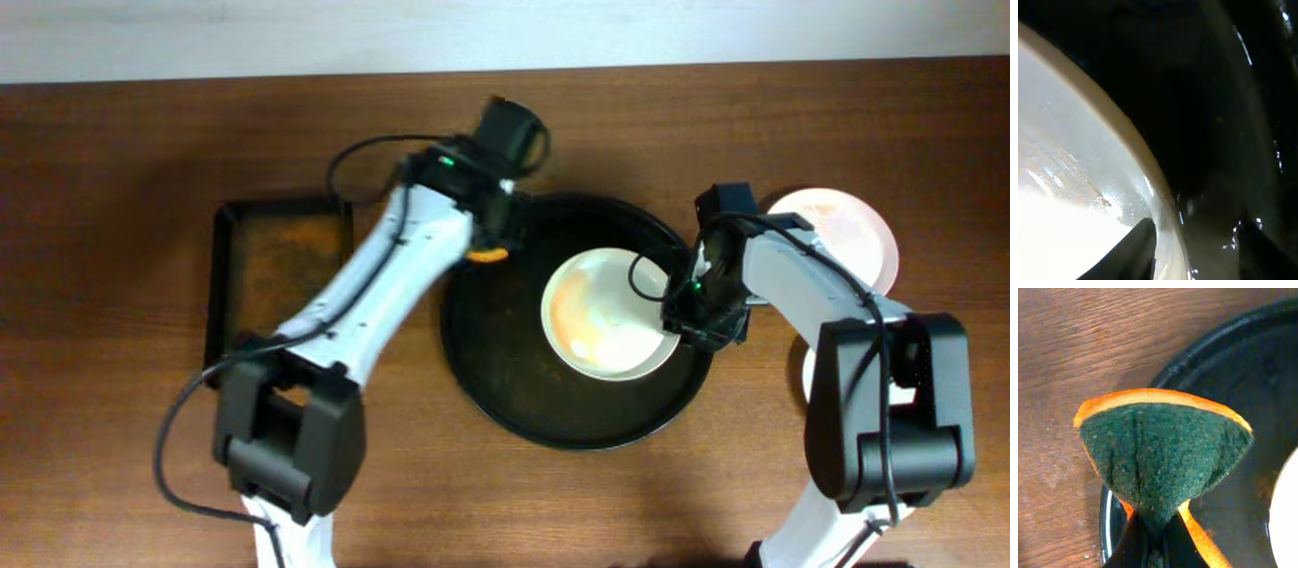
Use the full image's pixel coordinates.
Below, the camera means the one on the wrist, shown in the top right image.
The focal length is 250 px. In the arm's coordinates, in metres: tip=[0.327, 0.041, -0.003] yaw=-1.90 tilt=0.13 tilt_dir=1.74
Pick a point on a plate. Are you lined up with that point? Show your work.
Plate: pixel (1027, 156)
Spot straight below the gripper: (1196, 229)
Gap right in the picture ~ -0.060 m
Gap up in the picture ~ 0.028 m
Picture right, in the arm's axes = (cos(yaw), sin(yaw)) = (cos(-1.90), sin(-1.90)) = (-0.323, -0.946)
Picture up, in the arm's axes = (-sin(yaw), cos(yaw)) = (0.946, -0.323)
Move = gap right * picture right + gap up * picture up = -0.060 * (-0.323, -0.946) + 0.028 * (0.946, -0.323) = (0.046, 0.048) m
Goal = tip + move = (0.327, 0.041) + (0.046, 0.048) = (0.373, 0.089) m
Length of the move = sqrt(0.046**2 + 0.048**2) = 0.066 m
Lined up (within 0.02 m)? 0.066 >= 0.02, so no
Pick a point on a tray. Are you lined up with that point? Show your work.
Tray: pixel (1291, 117)
Spot straight below the gripper: (1196, 229)
Gap right in the picture ~ 0.027 m
Gap up in the picture ~ 0.047 m
Picture right, in the arm's axes = (cos(yaw), sin(yaw)) = (cos(-1.90), sin(-1.90)) = (-0.323, -0.946)
Picture up, in the arm's axes = (-sin(yaw), cos(yaw)) = (0.946, -0.323)
Move = gap right * picture right + gap up * picture up = 0.027 * (-0.323, -0.946) + 0.047 * (0.946, -0.323) = (0.036, -0.041) m
Goal = tip + move = (0.327, 0.041) + (0.036, -0.041) = (0.363, 0.000) m
Length of the move = sqrt(0.036**2 + (-0.041)**2) = 0.055 m
Lined up (within 0.02 m)? 0.055 >= 0.02, so no
